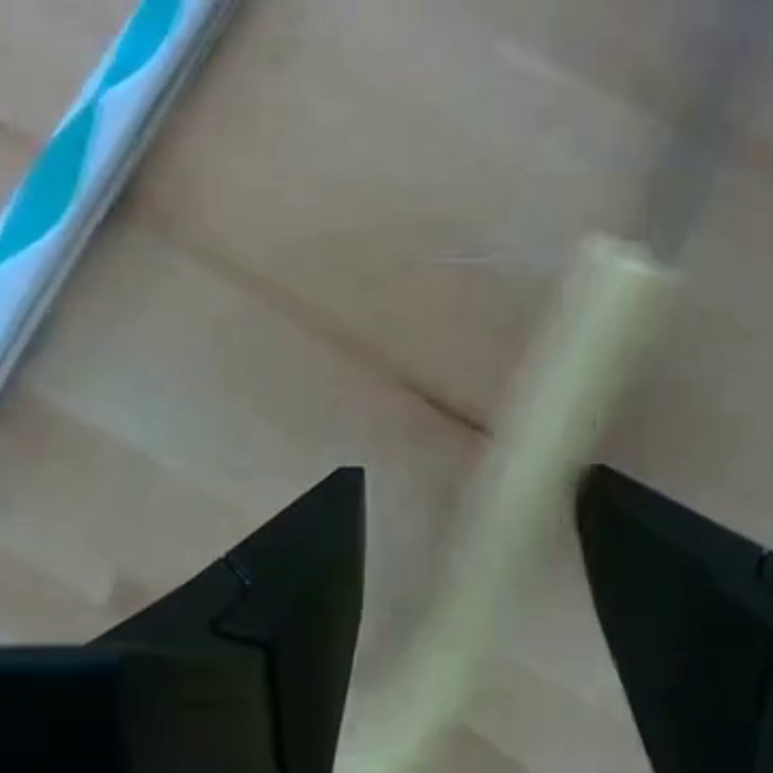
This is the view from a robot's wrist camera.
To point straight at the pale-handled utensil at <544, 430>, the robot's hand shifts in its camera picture up.
